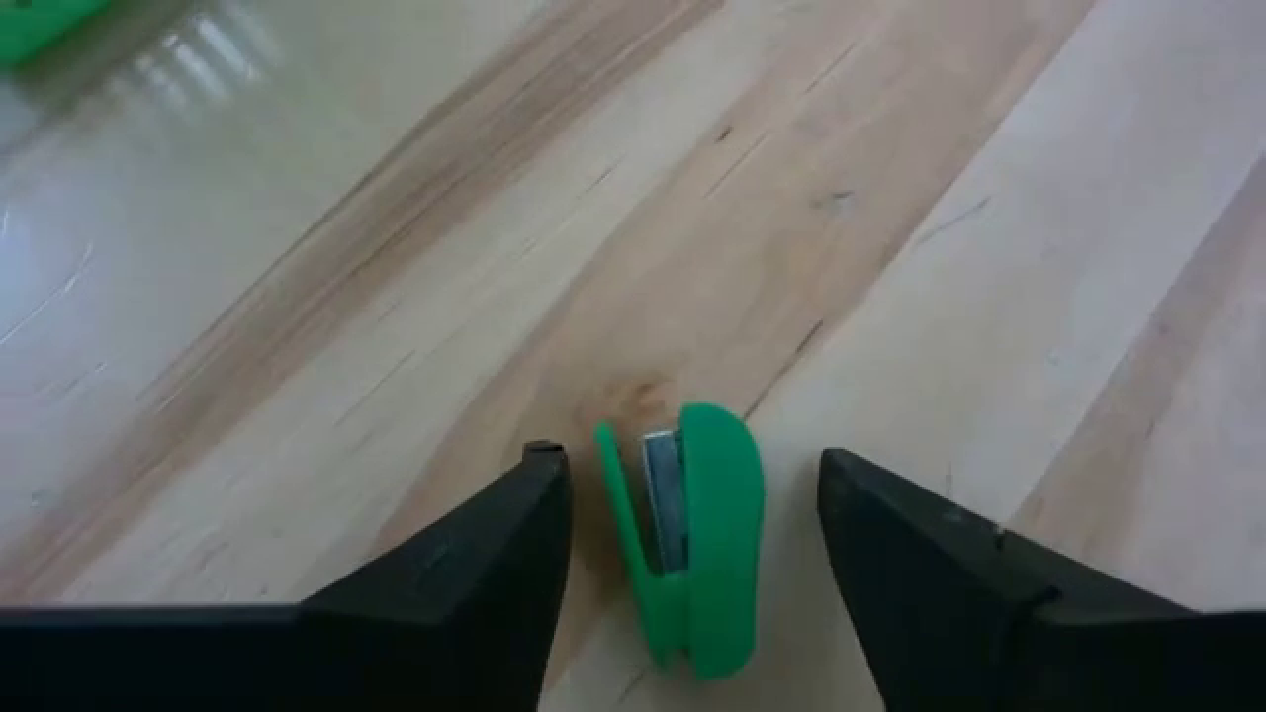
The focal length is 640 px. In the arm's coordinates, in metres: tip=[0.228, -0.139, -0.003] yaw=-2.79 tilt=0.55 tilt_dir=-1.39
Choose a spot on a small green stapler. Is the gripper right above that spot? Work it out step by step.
Small green stapler: pixel (693, 534)
Going straight down, the gripper lands at: (697, 473)
Gap right in the image ≈ -0.002 m
Gap up in the image ≈ -0.010 m
Image right, in the arm's axes = (cos(yaw), sin(yaw)) = (cos(-2.79), sin(-2.79)) = (-0.939, -0.344)
Image up, in the arm's axes = (-sin(yaw), cos(yaw)) = (0.344, -0.939)
Move = gap right · image right + gap up · image up = -0.002 · (-0.939, -0.344) + (-0.010) · (0.344, -0.939) = (-0.002, 0.010) m
Goal = tip + move = (0.228, -0.139) + (-0.002, 0.010) = (0.226, -0.129) m
Distance to move = √((-0.002)² + 0.010²) = 0.010 m
Lined up (within 0.02 m)? 0.010 < 0.02, so yes
